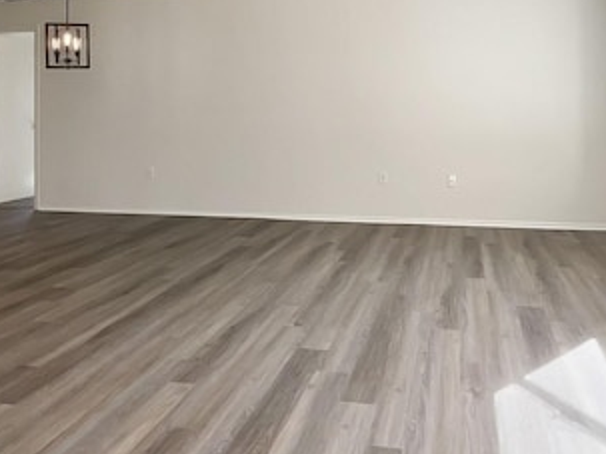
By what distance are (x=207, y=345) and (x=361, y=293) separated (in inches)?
48.3

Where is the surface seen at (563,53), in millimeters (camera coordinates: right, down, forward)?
(2601, -1737, 5961)

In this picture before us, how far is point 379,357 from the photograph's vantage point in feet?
9.75

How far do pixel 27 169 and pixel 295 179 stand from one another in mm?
4476

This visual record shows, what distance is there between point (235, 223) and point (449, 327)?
3884 mm

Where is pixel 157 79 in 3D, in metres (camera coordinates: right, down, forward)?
(-1.66, -1.72, 7.35)

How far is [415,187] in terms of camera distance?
259 inches

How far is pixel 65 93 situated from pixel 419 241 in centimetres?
472

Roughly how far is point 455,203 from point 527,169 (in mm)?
813

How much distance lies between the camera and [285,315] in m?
3.67

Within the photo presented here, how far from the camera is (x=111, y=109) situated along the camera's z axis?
7.58 m

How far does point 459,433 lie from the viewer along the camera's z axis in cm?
222

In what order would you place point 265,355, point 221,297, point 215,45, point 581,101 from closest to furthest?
point 265,355, point 221,297, point 581,101, point 215,45

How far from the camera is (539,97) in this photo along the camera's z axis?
608 centimetres

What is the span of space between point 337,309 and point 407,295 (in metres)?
0.52

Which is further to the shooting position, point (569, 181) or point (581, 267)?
point (569, 181)

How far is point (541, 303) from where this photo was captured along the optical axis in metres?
3.72

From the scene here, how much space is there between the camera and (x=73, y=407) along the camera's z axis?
257 cm

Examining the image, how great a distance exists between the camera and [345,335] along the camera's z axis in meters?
3.30

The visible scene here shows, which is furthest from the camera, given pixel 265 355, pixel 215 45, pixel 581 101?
pixel 215 45

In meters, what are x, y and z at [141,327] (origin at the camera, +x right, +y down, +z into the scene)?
(-0.87, 0.54, 3.51)

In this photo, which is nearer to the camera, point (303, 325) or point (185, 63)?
point (303, 325)

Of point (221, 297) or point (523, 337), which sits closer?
point (523, 337)
